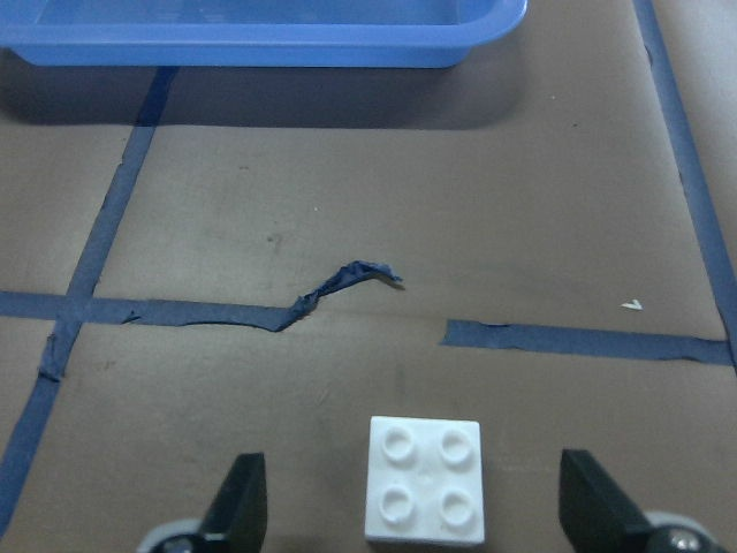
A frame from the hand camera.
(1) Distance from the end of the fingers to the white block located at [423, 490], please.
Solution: 0.013 meters.
